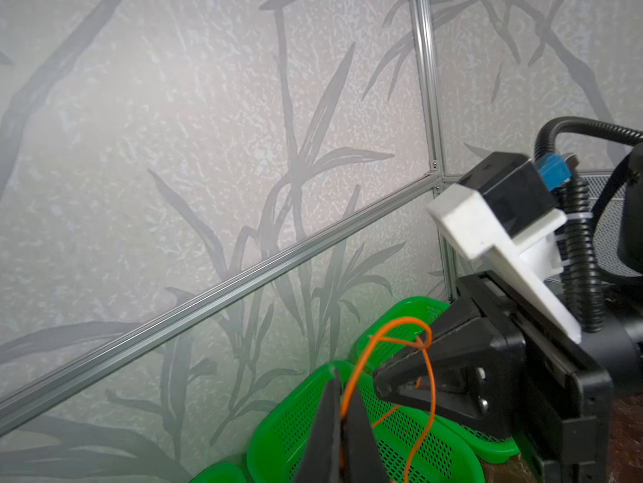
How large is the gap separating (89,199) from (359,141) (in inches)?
19.15

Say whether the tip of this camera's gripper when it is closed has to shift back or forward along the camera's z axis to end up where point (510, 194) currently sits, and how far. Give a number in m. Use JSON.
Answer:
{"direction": "forward", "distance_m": 0.021}

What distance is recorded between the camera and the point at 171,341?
1.553ft

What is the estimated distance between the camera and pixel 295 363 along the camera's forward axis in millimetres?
612

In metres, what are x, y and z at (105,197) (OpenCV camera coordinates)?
(-0.298, -0.058, 0.401)

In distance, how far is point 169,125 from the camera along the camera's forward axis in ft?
1.398

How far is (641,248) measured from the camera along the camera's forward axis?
0.130m

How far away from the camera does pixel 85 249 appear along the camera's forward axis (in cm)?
40.0

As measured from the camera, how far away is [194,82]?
43.3 centimetres

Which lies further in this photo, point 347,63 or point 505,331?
point 347,63

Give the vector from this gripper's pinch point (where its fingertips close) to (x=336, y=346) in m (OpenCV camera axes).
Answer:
(0.032, 0.193, 0.576)

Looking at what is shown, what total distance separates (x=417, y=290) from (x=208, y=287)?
59.2cm

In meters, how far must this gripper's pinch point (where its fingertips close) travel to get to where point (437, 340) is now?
0.091

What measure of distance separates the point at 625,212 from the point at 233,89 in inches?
19.81

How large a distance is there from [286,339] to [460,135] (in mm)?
632

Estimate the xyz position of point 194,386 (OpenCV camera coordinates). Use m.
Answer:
(-0.225, 0.242, 0.504)

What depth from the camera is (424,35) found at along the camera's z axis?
0.628m

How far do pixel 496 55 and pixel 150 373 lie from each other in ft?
2.840

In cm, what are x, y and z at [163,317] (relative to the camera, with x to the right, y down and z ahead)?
(-24.2, 11.0, 44.1)

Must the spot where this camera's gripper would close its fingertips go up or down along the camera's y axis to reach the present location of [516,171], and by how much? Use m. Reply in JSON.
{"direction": "up", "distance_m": 0.079}

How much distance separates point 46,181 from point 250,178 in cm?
25.8

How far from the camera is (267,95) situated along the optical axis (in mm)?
492

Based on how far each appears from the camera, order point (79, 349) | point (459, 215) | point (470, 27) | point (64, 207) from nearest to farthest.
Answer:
point (459, 215), point (64, 207), point (79, 349), point (470, 27)

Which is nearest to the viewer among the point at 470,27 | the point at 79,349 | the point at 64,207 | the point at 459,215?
the point at 459,215

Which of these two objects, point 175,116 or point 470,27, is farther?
point 470,27

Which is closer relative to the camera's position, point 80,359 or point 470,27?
point 80,359

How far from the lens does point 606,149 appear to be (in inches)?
18.03
